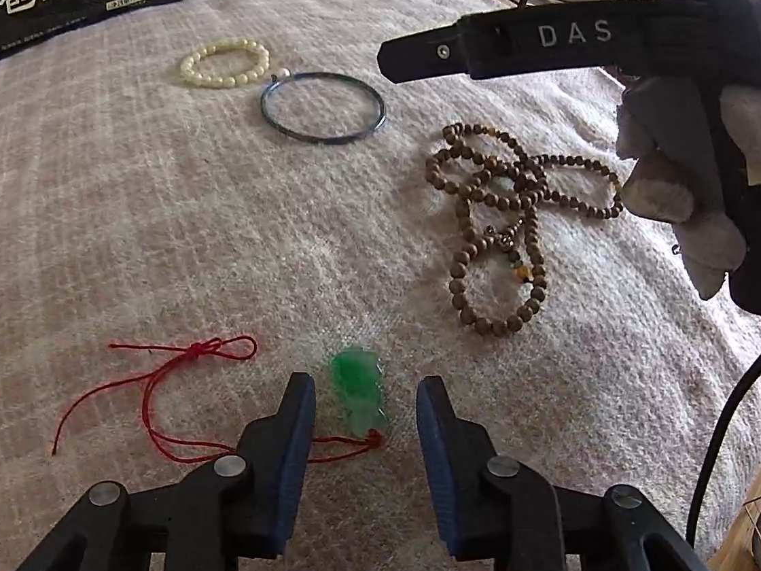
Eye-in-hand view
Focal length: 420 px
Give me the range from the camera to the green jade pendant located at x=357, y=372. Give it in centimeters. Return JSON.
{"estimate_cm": 13.9}

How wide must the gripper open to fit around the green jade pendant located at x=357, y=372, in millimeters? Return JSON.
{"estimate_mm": 14}

